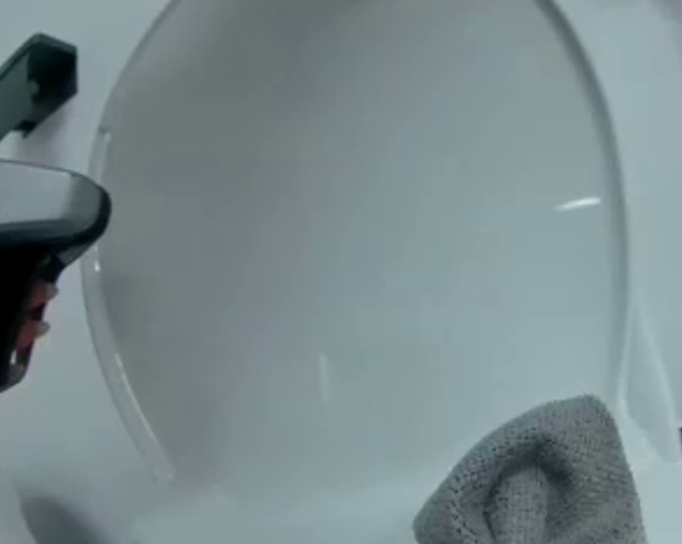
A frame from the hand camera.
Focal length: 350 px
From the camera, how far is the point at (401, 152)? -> It's about 0.222 m away.
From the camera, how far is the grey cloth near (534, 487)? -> It's about 0.080 m away.
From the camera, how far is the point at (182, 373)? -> It's about 0.243 m away.
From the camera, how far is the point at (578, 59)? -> It's about 0.167 m away.
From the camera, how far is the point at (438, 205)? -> It's about 0.206 m away.
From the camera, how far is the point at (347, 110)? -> It's about 0.241 m away.
